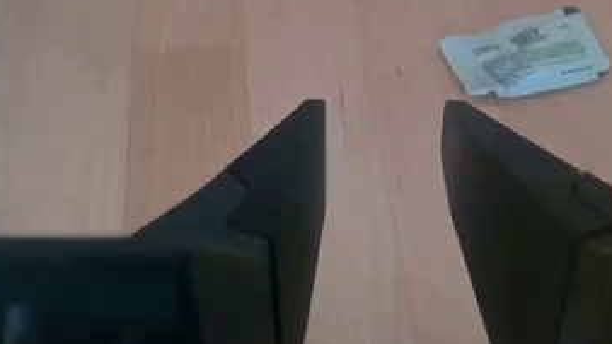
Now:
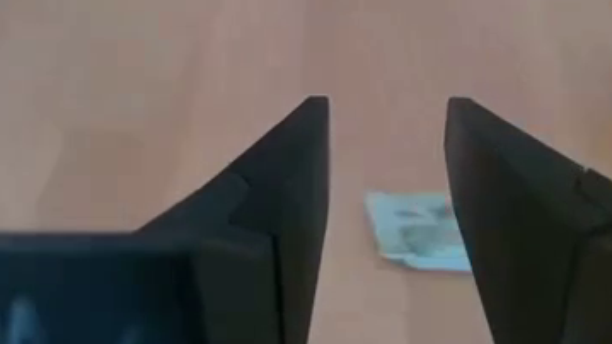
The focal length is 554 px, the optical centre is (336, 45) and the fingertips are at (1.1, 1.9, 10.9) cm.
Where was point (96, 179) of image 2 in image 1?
[176, 104]
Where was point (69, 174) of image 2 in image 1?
[149, 107]
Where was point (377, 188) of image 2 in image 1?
[450, 32]
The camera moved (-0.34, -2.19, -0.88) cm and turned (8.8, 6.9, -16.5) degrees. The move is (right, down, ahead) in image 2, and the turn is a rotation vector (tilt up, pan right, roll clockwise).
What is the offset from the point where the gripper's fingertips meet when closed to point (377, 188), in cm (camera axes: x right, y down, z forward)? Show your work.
Same point in image 1: (450, 32)
Lens distortion: small
With the camera's turn undone = (450, 32) rotated by (-8.8, -6.9, 16.5) degrees = (370, 139)
Disparity in y = 139 - 188 = -49 px
Pixels from centre = 139 - 45 = 94 px
Depth = (focal length × move down - pixels from centre × move ahead) / disparity = (554 × (-2.19) - 94 × (-0.88)) / (-49) = (-1213.26 - (-82.72)) / (-49) = -1130.54 / (-49) = 23.1 cm
Right of the camera = (x - centre x) × depth / focal length = (377 - 336) × 23.1 / 554 = 1.7 cm
Down from the camera = (y - centre y) × depth / focal length = (188 - 45) × 23.1 / 554 = 6.0 cm
Offset = (right, down, depth) - fingertips = (1.7, 6.0, 23.1) - (1.1, 1.9, 10.9) = (0.6, 4.1, 12.2) cm
Between the fingers? no
